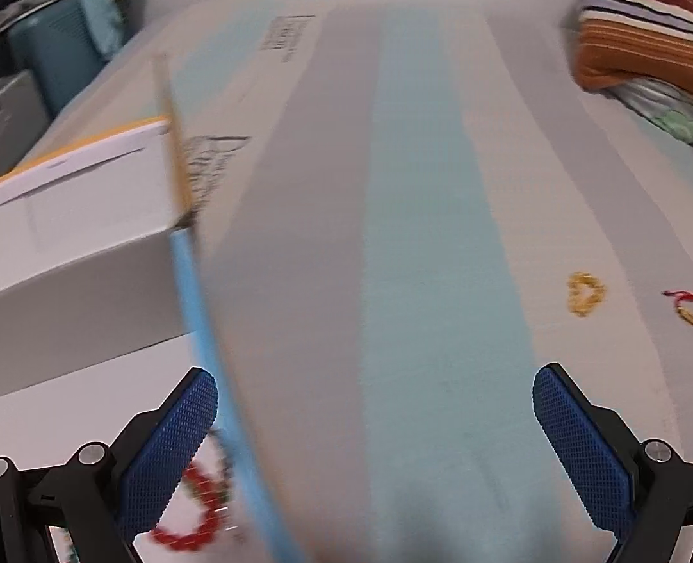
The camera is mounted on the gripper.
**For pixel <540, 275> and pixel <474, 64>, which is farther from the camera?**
Pixel <474, 64>

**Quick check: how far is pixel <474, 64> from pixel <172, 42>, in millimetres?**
741 mm

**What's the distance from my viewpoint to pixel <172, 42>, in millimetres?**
797 mm

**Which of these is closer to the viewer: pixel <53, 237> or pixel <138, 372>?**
Pixel <138, 372>

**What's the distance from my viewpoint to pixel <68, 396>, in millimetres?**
279 mm

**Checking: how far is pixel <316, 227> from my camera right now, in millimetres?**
413 mm

